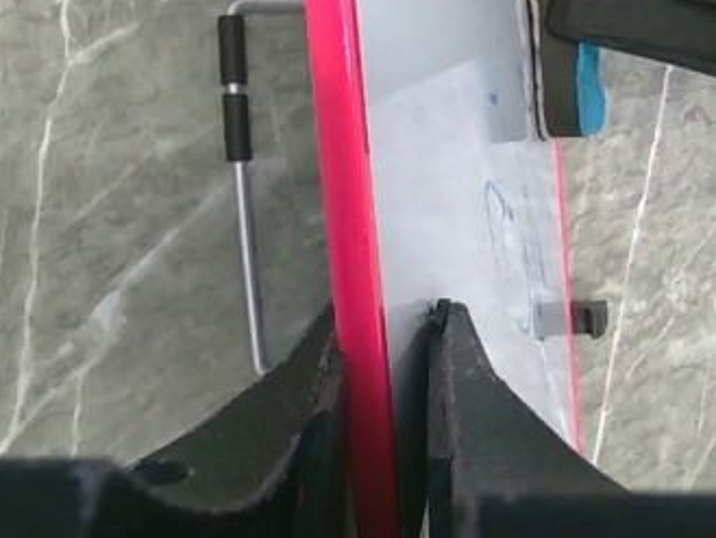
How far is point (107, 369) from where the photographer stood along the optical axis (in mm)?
332

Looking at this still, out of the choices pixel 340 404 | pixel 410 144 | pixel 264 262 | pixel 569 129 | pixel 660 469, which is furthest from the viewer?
pixel 660 469

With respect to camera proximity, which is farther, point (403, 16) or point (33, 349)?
point (33, 349)

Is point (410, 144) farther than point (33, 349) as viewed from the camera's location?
No

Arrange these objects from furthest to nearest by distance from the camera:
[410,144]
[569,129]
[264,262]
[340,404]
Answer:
[264,262] → [569,129] → [410,144] → [340,404]

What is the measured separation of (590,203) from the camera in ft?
1.402

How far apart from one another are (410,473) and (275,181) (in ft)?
0.802

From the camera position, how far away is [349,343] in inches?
4.55

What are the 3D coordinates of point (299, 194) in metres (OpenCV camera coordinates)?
(-0.024, -0.031, 0.357)

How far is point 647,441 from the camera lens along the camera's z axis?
46.0cm

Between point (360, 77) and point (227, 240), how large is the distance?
0.242 m

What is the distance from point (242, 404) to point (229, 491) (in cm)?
2.6

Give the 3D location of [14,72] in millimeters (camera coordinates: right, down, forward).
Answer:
(-120, -69, 306)

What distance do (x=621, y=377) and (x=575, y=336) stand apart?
0.041 metres

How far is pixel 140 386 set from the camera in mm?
338

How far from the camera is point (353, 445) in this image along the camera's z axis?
0.114m

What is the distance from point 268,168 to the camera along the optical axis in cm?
35.0

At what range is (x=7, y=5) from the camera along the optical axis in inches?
11.93

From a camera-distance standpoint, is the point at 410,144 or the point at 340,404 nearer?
the point at 340,404

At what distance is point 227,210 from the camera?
34.5 centimetres

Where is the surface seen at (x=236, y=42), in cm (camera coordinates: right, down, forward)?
(-4.7, -8.9, 33.6)

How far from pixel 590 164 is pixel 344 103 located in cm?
33.8

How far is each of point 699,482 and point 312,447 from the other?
0.455 metres
